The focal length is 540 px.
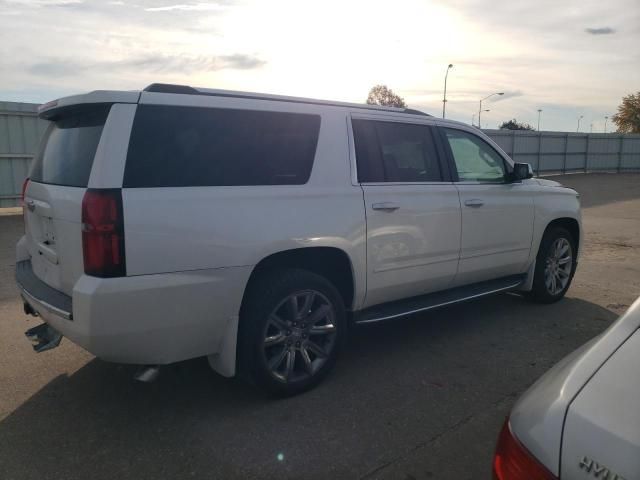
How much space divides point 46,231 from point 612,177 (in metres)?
29.8

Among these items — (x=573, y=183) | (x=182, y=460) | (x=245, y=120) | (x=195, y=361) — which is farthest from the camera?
(x=573, y=183)

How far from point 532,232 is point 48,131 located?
4270 mm

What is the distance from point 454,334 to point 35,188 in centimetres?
347

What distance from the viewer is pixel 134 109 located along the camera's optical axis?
2.93 meters

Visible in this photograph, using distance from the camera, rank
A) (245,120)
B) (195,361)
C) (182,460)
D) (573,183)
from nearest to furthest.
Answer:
(182,460) → (245,120) → (195,361) → (573,183)

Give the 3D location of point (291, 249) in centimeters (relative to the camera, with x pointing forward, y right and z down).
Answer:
(340, -18, 6)

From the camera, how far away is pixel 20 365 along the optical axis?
159 inches

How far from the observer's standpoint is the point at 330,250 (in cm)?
366

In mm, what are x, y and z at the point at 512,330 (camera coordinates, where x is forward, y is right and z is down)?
(4832, 1732, 814)

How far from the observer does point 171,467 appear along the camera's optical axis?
276 centimetres

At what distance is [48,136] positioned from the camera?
3.65 meters

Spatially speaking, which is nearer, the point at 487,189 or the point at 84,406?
the point at 84,406

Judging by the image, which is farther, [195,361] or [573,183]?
[573,183]

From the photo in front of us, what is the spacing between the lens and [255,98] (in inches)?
137

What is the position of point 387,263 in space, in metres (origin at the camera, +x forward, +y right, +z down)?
(3.94, 0.50, 0.17)

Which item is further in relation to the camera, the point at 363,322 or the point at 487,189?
the point at 487,189

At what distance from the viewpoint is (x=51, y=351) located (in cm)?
431

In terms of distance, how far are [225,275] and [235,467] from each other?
1023 mm

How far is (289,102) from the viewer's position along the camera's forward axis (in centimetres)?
364

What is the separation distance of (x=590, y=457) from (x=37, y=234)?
330cm

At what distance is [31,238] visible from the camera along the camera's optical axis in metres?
3.58

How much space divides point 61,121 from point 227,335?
177 cm
